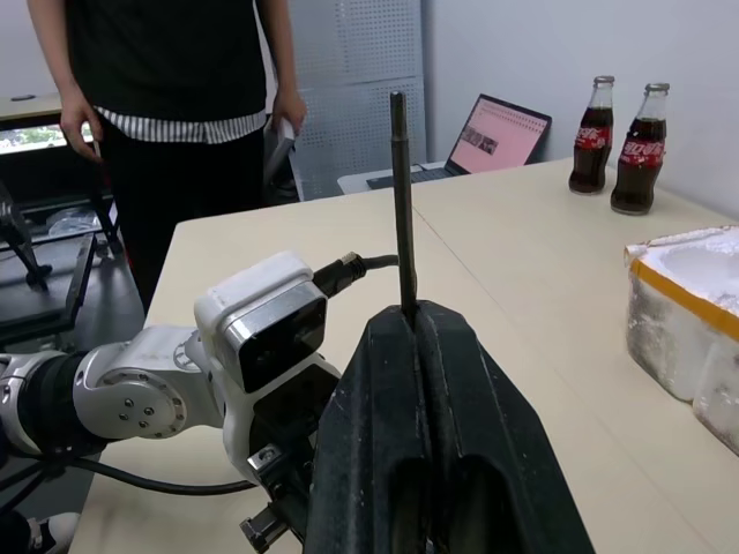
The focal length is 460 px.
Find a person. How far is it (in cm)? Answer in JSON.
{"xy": [172, 103], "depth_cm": 88.7}
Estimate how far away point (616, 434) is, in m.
0.34
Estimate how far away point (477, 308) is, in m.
0.48
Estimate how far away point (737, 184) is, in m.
0.59
